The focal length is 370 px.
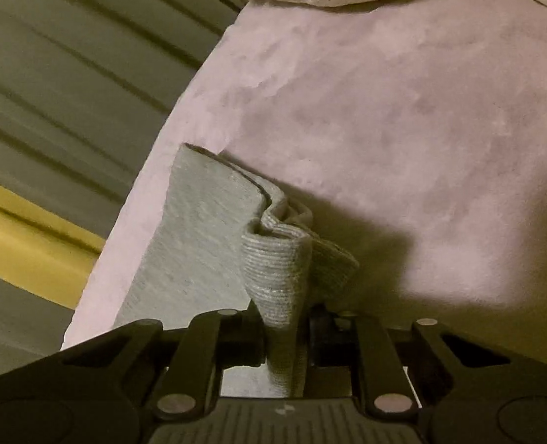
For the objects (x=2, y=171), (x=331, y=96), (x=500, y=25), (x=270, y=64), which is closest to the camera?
(x=500, y=25)

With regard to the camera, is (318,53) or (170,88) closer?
(318,53)

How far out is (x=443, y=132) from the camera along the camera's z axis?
0.606 feet

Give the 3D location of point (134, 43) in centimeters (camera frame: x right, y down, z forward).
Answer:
(-47.9, -60.2, 107.6)

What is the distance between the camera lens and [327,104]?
0.863 ft

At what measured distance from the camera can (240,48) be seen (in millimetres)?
451

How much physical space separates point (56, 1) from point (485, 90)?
1.26 metres

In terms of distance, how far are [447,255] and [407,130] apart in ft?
0.27

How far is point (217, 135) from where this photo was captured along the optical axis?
382mm

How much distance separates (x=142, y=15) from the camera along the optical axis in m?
1.05

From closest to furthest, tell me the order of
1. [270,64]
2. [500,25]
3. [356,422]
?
[356,422]
[500,25]
[270,64]

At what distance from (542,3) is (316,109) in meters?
0.19

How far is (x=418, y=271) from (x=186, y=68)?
4.062 feet

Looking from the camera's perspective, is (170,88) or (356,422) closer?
(356,422)

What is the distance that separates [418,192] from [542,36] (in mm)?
128

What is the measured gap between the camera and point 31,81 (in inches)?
37.02

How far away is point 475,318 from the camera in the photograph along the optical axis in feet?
0.46

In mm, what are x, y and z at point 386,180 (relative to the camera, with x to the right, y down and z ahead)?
(65, -24, 202)

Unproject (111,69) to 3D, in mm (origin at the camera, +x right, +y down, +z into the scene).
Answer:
(-552, -510, 1072)

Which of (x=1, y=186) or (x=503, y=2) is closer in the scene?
(x=503, y=2)

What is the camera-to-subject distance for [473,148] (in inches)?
6.64

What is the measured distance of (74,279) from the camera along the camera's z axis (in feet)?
4.00
